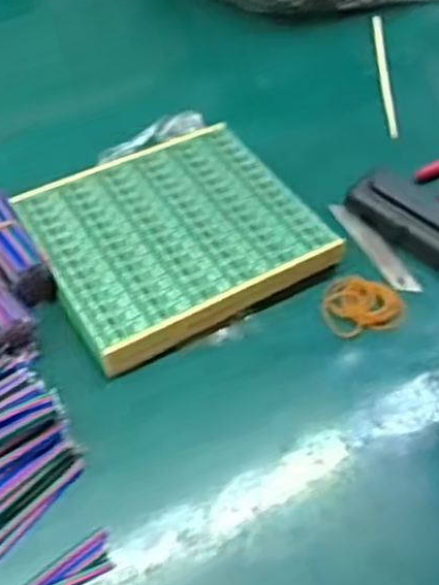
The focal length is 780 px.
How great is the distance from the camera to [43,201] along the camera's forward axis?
0.582m

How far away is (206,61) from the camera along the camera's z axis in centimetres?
84.3

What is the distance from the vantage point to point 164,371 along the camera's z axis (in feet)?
1.709

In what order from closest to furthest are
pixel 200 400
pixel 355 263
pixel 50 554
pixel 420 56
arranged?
pixel 50 554, pixel 200 400, pixel 355 263, pixel 420 56

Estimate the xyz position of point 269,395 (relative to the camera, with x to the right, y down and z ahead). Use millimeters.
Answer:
(31, 66, 509)

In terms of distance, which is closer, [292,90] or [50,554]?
[50,554]

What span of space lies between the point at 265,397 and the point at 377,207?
18.6cm

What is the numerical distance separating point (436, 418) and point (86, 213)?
286 mm

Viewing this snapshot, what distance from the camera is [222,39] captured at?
2.802ft

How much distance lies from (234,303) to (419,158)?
0.232 m

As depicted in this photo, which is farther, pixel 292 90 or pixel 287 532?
pixel 292 90

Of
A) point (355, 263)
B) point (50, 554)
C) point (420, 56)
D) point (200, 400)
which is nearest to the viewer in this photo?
point (50, 554)

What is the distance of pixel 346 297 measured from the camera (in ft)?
1.814

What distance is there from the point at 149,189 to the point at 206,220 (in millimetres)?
56

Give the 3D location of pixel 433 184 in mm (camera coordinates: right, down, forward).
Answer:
(170, -87, 625)

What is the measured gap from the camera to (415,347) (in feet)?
1.795

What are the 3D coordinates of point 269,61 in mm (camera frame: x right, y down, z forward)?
(53, -248, 820)

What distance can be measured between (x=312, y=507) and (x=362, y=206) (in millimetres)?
250

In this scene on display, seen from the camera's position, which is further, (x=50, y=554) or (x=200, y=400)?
(x=200, y=400)

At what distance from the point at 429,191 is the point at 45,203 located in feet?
0.989

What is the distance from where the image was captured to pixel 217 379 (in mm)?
518

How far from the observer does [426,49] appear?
2.602 ft

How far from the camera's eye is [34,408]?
46.0 centimetres
